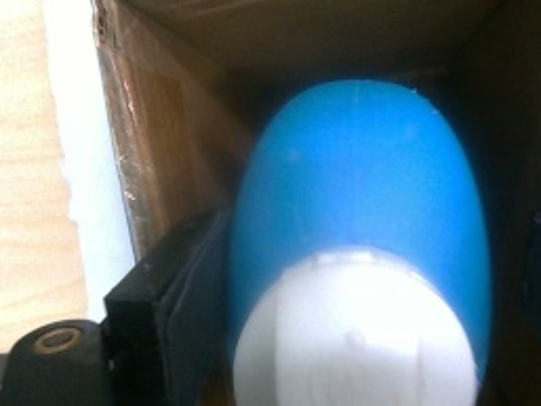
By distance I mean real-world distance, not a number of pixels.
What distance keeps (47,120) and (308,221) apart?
273 mm

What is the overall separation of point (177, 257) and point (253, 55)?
0.278ft

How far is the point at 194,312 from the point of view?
7.4cm

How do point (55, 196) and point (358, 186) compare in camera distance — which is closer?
point (358, 186)

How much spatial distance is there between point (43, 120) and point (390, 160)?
27.9 cm

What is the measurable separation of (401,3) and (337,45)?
0.03 m

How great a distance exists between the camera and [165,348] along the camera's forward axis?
6.6 cm

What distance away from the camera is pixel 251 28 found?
0.384 feet

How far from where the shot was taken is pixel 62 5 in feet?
0.93

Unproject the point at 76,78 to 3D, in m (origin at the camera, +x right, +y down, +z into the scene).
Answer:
(-0.111, -0.072, 0.283)

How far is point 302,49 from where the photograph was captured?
5.59 inches

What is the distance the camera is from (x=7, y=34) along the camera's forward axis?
0.990 ft

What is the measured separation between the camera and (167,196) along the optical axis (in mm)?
91

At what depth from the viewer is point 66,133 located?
287 millimetres

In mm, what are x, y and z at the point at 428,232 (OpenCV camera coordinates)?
(24, 5, 68)

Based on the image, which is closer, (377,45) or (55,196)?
(377,45)

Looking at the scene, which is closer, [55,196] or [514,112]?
[514,112]

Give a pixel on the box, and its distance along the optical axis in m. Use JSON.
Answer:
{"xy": [339, 19], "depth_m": 0.121}
